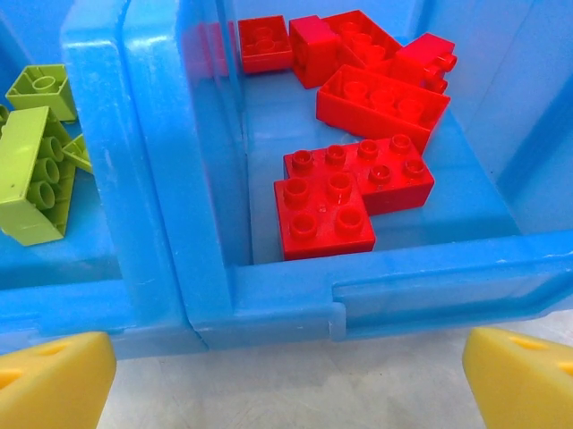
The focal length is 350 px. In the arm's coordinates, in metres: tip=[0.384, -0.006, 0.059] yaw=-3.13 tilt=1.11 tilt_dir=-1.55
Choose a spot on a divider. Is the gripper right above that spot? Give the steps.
Divider: pixel (134, 179)
Going straight down, the gripper lands at: (290, 387)
Offset right in the image ≈ -0.031 m
Offset up in the image ≈ 0.023 m
Image right, in the arm's axes = (cos(yaw), sin(yaw)) = (cos(-3.13), sin(-3.13)) = (-1.000, -0.012)
Image up, in the arm's axes = (-sin(yaw), cos(yaw)) = (0.012, -1.000)
Move = offset right × image right + offset up × image up = -0.031 × (-1.000, -0.012) + 0.023 × (0.012, -1.000) = (0.031, -0.023) m
Target = tip + move = (0.384, -0.006) + (0.031, -0.023) = (0.415, -0.029) m
Distance to move = √(0.031² + (-0.023)²) = 0.039 m
Lined up (within 0.02 m)? 0.039 ≥ 0.02, so no
